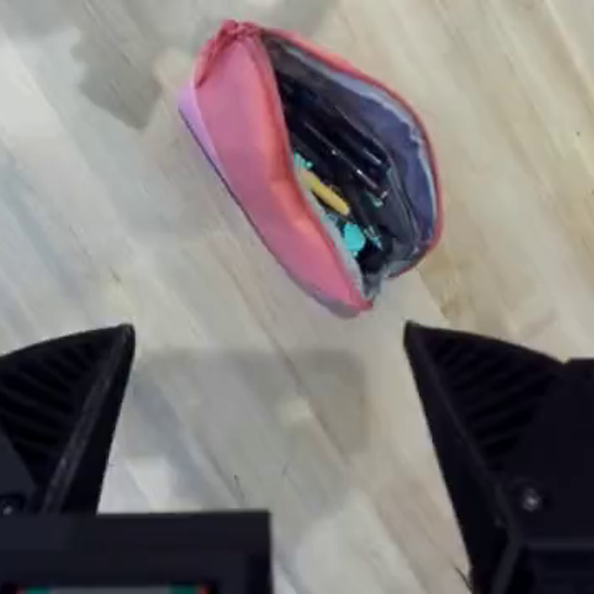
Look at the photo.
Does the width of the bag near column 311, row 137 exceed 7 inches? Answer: no
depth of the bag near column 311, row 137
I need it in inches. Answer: about 18.2 inches
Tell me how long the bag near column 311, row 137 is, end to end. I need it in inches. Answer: about 8.5 inches
